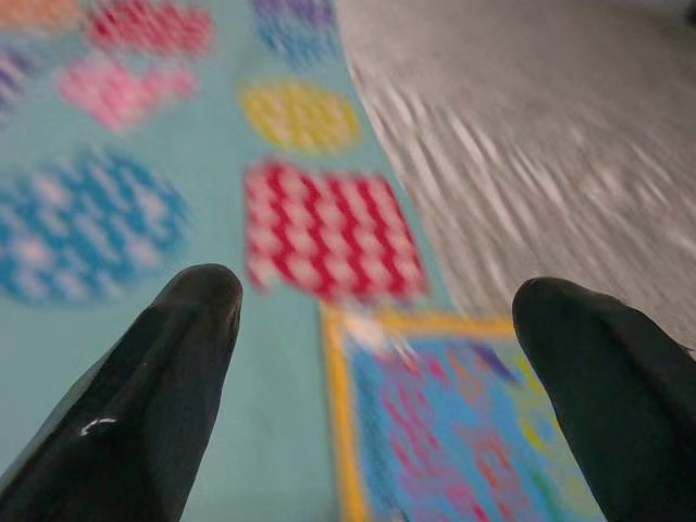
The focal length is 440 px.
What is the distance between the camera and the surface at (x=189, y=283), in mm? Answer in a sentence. The depth of the surface at (x=189, y=283) is 90 mm.
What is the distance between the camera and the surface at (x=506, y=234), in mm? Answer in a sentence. The depth of the surface at (x=506, y=234) is 407 mm.
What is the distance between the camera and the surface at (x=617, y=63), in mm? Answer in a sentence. The depth of the surface at (x=617, y=63) is 884 mm.
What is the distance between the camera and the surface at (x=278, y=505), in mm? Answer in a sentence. The depth of the surface at (x=278, y=505) is 204 mm.
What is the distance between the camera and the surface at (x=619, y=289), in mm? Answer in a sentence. The depth of the surface at (x=619, y=289) is 389 mm.
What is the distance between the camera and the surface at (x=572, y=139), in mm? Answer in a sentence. The depth of the surface at (x=572, y=139) is 578 mm.
